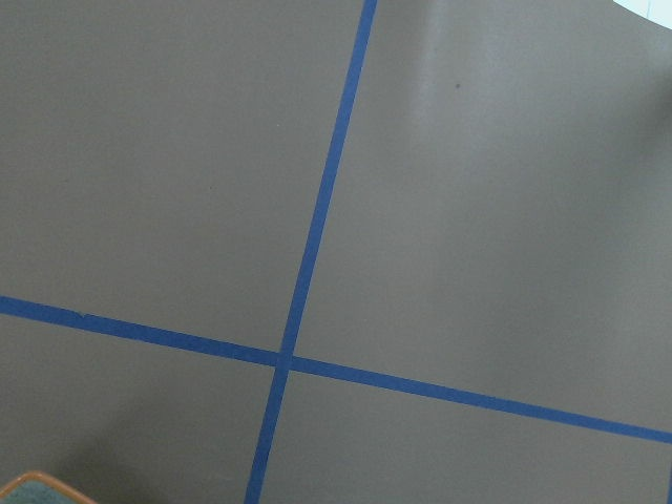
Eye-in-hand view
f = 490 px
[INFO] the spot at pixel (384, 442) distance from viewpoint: 14.4 inches
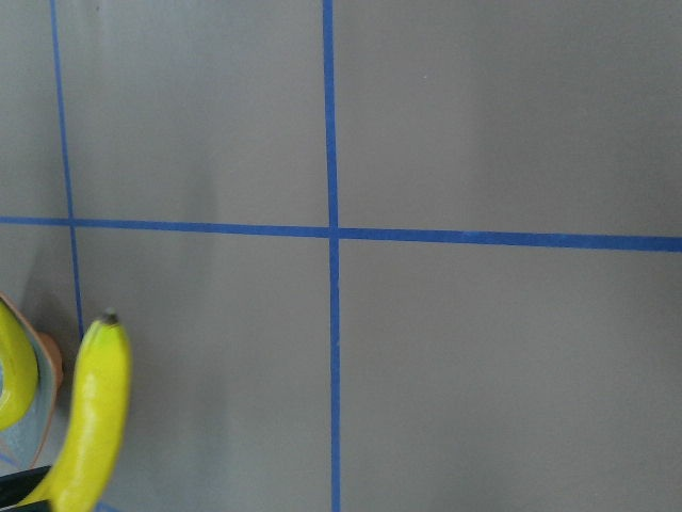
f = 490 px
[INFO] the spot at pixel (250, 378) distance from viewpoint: 20.8 inches
